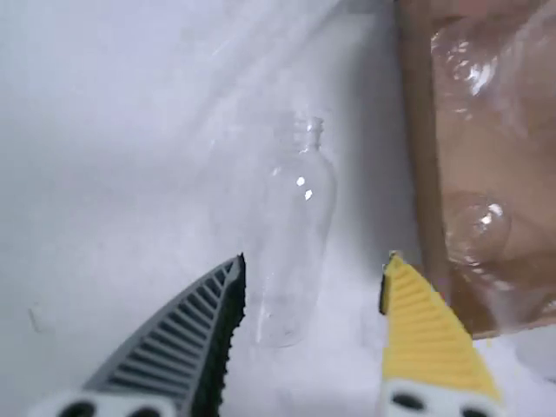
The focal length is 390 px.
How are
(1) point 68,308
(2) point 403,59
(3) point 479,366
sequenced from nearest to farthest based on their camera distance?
(3) point 479,366 → (2) point 403,59 → (1) point 68,308

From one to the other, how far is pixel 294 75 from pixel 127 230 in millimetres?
126

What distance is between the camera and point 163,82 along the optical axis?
19.8cm

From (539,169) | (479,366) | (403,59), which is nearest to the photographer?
(479,366)

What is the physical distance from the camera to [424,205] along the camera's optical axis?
19.3cm

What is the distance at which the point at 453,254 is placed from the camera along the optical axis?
219 millimetres

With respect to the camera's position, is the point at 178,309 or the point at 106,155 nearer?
the point at 178,309

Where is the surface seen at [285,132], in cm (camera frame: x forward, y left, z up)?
(20.4, -0.3, 4.0)

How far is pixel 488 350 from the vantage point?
0.24m

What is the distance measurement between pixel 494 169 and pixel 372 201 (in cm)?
6.4

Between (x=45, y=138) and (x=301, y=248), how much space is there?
15.0 centimetres

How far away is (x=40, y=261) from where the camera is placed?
0.759ft

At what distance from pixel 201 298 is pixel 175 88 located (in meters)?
0.13

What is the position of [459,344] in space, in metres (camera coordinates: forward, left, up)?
(0.089, -0.041, -0.031)

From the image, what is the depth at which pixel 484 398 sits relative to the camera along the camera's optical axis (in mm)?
76

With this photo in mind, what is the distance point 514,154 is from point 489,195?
2.4cm

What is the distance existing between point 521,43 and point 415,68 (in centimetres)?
7.1

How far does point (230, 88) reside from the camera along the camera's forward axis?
0.20 metres

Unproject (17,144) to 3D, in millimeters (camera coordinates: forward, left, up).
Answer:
(210, 140, 34)

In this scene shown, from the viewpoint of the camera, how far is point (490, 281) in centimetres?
21.5

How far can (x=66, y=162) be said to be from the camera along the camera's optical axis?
0.697 feet

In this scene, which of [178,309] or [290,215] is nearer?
[178,309]

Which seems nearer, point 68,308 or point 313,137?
point 313,137
